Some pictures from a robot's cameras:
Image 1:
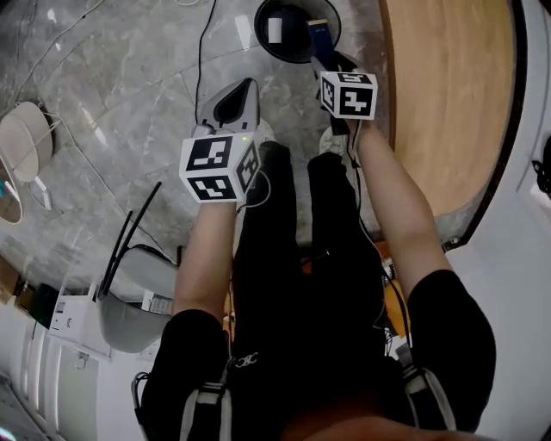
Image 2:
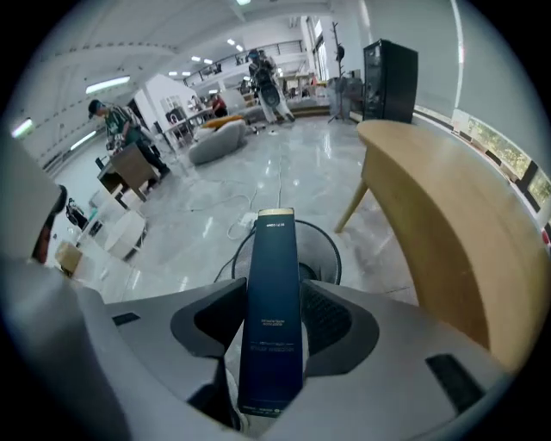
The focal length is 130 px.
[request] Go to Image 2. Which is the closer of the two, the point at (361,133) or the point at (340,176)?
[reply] point at (361,133)
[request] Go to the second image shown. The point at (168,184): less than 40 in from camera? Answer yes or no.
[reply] no
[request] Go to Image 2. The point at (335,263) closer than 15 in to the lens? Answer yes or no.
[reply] yes
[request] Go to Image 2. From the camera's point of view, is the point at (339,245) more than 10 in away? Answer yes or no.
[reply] yes
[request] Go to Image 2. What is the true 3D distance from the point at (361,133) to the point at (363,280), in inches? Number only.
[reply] 18.9
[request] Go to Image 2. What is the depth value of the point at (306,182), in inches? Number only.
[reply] 32.8
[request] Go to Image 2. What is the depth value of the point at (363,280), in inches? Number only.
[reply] 16.0
